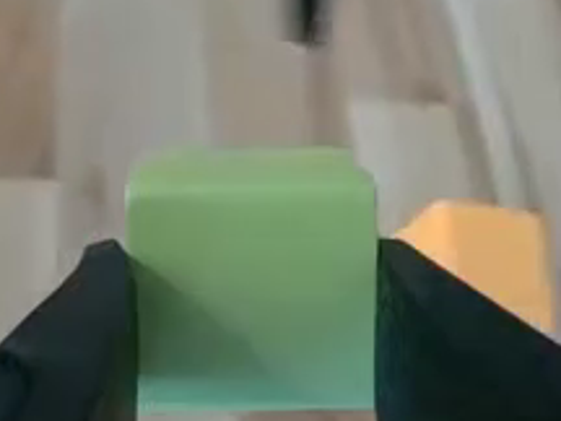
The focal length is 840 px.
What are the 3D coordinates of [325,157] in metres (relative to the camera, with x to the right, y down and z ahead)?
(0.005, -0.007, 0.106)

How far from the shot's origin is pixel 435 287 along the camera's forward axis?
0.310 feet

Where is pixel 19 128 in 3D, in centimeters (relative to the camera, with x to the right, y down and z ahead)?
(-7.2, -2.2, 22.5)

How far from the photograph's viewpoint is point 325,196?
0.097 m

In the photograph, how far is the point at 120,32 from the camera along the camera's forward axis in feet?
0.815

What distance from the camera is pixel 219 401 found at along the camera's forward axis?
0.338ft

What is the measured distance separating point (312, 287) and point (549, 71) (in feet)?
0.715

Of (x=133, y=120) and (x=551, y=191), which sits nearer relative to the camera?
(x=133, y=120)

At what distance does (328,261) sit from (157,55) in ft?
0.539

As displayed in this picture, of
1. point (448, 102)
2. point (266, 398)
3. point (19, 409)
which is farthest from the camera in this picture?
point (448, 102)

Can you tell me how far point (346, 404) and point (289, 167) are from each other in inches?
1.13

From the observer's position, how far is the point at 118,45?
0.808 ft

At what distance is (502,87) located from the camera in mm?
283

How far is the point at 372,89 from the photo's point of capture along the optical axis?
267 millimetres

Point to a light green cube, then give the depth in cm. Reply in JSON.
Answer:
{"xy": [248, 284], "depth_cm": 9.9}

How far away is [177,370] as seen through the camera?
10.1cm

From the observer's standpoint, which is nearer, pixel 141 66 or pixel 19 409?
pixel 19 409
